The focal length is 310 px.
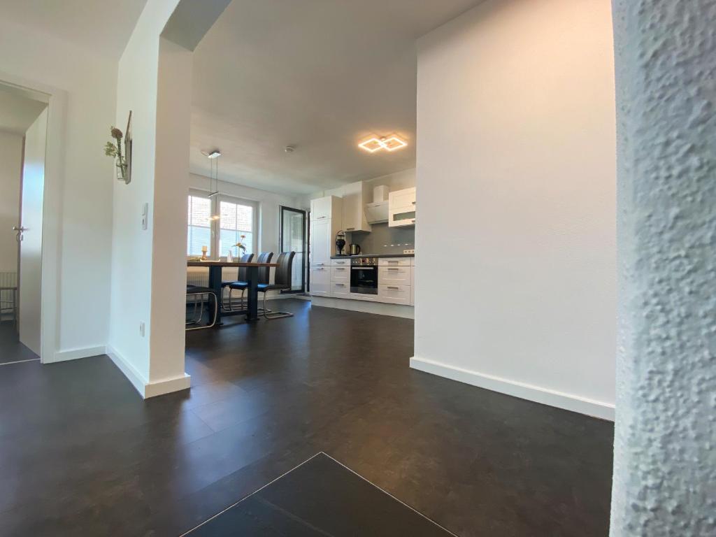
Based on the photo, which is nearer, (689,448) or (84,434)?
(689,448)

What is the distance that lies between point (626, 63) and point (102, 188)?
3.25 m

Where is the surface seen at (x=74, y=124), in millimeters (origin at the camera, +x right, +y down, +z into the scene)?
(-2193, -1117, 2375)

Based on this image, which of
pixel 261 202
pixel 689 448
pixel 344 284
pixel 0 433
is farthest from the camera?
pixel 261 202

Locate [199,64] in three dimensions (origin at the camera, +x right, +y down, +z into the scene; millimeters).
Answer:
(-1377, -1772, 2670)

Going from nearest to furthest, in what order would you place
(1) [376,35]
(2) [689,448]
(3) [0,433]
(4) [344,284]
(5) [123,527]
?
(2) [689,448]
(5) [123,527]
(3) [0,433]
(1) [376,35]
(4) [344,284]

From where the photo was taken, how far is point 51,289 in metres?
2.28

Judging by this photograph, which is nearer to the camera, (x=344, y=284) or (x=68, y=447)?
(x=68, y=447)

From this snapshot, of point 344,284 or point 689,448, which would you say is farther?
point 344,284

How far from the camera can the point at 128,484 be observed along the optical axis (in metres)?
1.04

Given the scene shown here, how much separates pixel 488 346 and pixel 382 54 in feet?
7.87

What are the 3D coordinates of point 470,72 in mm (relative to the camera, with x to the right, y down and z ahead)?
(748, -1299, 2033)

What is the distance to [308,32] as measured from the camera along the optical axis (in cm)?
230

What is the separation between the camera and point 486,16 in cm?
198

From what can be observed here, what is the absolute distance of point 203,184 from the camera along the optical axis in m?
5.95

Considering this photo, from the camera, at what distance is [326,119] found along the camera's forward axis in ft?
11.8

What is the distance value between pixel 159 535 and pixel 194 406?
80cm

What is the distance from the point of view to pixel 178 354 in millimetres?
1815

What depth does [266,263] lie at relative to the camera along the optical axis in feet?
13.5

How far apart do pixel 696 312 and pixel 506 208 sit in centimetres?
183

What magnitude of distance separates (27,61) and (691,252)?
361cm

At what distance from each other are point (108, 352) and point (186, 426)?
1622 mm

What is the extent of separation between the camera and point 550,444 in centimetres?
132
